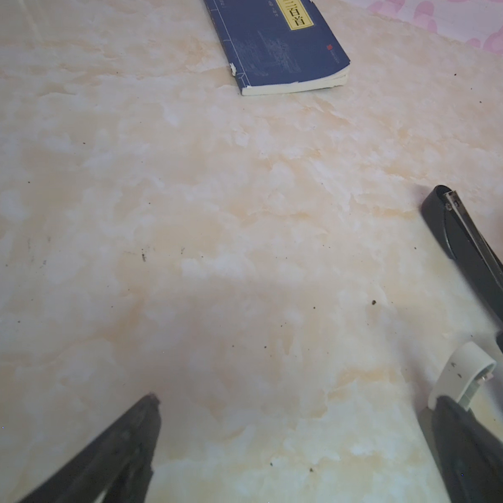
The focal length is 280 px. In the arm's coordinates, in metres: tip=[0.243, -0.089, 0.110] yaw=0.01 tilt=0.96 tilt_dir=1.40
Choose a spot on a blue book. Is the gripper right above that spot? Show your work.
Blue book: at (285, 55)
Where the gripper would land: (249, 410)
Offset right in the image ≈ 0.016 m
Offset up in the image ≈ 0.332 m
Image right, in the arm's axes = (cos(yaw), sin(yaw)) = (cos(0.01), sin(0.01)) = (1.000, 0.010)
Image up, in the arm's axes = (-sin(yaw), cos(yaw)) = (-0.010, 1.000)
Move = offset right × image right + offset up × image up = 0.016 × (1.000, 0.010) + 0.332 × (-0.010, 1.000) = (0.013, 0.332) m
New position = tip + move = (0.243, -0.089) + (0.013, 0.332) = (0.256, 0.243) m
Distance to move = √(0.013² + 0.332²) = 0.332 m
Lined up (within 0.02 m)? 0.332 ≥ 0.02, so no
